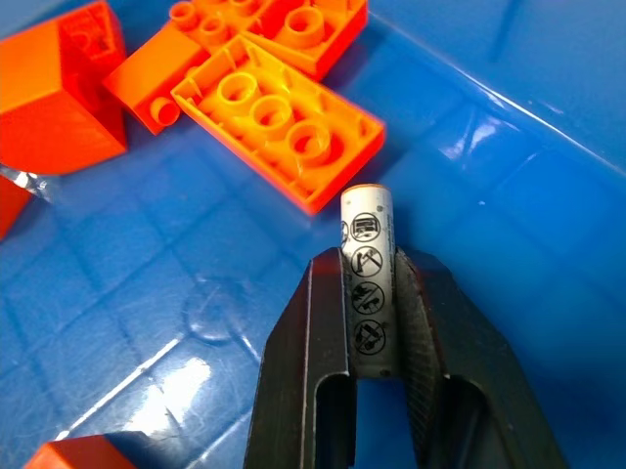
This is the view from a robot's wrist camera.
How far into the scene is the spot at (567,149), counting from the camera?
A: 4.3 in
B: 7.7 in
A
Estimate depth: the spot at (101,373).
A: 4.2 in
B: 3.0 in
A
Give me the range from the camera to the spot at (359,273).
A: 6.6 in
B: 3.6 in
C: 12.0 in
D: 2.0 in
B
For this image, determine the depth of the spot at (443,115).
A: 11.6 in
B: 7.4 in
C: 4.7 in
C
